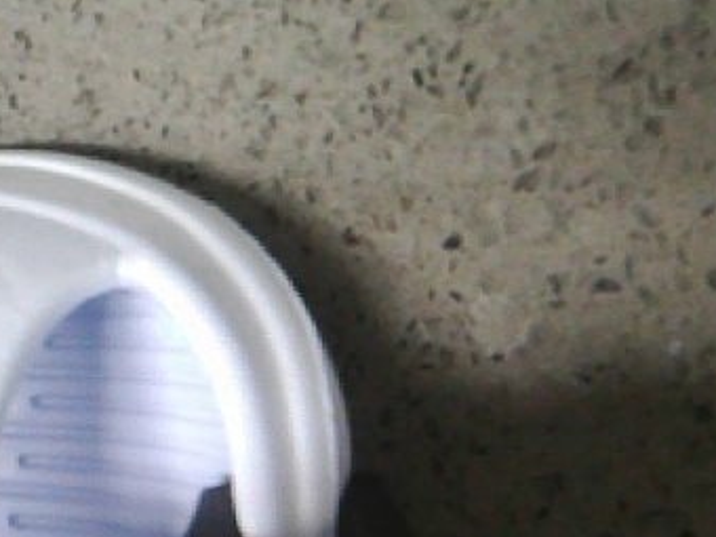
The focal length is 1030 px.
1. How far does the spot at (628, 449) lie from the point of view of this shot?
approximately 0.124m
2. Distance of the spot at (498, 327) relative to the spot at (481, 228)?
approximately 0.013m
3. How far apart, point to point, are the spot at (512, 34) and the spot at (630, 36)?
approximately 0.014m
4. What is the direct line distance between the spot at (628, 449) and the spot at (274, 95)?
approximately 0.065m
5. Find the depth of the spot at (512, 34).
approximately 0.132m
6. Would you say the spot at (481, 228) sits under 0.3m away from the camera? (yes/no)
yes
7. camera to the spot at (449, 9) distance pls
approximately 0.135m
